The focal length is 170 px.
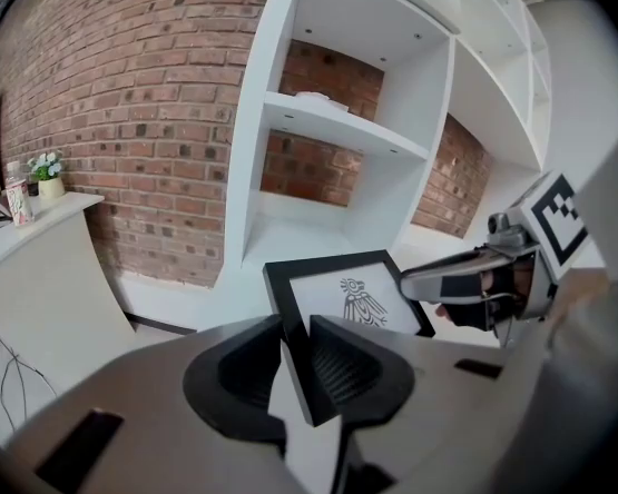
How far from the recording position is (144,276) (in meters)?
0.573

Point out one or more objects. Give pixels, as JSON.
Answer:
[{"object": "brick wall", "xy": [138, 95]}]

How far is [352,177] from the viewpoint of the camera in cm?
52.8

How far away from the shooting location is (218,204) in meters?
0.487

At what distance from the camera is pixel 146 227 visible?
466mm

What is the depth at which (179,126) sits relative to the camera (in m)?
0.336

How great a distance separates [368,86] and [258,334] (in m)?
0.647

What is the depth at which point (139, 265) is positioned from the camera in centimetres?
54.0

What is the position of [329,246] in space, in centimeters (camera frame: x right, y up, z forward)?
(4.7, 0.1, 39.5)

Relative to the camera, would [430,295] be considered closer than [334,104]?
Yes

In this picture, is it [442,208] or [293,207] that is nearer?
[293,207]

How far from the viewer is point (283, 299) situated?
11.6 cm

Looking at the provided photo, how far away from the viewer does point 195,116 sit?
0.334 metres

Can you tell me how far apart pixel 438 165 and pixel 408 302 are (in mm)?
701

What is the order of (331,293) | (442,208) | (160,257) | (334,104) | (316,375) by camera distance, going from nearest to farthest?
(316,375) < (331,293) < (334,104) < (160,257) < (442,208)

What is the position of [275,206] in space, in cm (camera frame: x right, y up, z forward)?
(-9.2, 11.2, 44.7)

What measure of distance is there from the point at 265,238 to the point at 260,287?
0.131m

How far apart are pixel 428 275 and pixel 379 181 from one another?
0.271 metres
